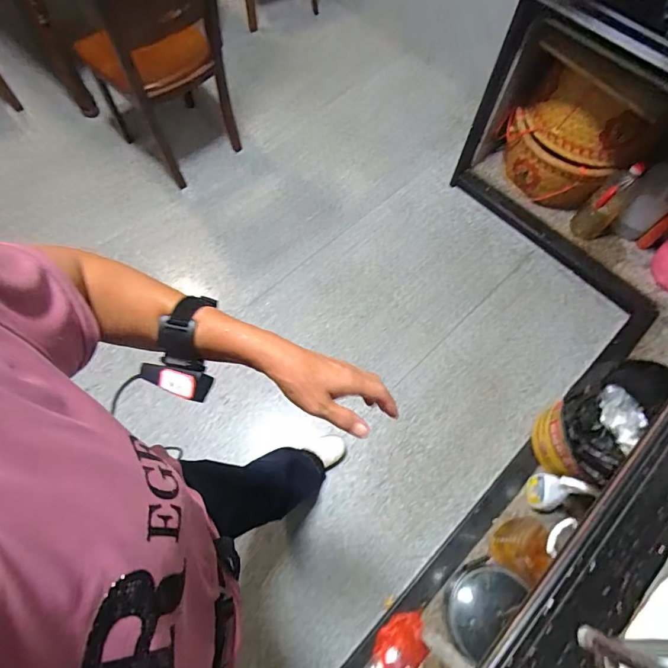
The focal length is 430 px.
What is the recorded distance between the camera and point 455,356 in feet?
5.043

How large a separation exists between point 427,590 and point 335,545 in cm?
28.2

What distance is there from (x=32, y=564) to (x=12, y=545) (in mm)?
13

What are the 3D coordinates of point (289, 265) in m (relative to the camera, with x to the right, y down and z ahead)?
(-0.172, -0.267, 1.669)

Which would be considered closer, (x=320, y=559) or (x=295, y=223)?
(x=320, y=559)

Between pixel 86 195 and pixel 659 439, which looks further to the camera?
pixel 86 195

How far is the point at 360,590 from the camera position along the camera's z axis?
1.214 metres

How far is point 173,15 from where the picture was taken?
1.322 metres

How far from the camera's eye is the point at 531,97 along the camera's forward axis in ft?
4.847

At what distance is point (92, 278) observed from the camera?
0.396 metres

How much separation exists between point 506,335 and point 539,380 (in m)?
0.193

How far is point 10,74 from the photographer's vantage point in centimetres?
201.3

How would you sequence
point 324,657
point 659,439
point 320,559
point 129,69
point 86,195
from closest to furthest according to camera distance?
point 659,439 → point 324,657 → point 320,559 → point 129,69 → point 86,195

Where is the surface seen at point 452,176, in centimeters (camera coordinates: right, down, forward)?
(51.2, -67.8, 184.7)

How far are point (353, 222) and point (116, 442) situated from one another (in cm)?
159.3

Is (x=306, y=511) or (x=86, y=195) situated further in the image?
(x=86, y=195)

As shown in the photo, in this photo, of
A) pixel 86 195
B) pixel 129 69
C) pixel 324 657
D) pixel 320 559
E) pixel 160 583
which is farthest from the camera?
pixel 86 195

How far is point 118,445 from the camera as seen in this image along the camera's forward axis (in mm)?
268

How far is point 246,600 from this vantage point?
3.795ft

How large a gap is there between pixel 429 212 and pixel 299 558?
137.6cm

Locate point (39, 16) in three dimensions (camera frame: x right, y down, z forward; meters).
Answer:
(-1.102, -1.186, 1.602)

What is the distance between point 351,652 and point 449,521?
0.441m

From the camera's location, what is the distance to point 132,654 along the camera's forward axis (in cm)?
23.1
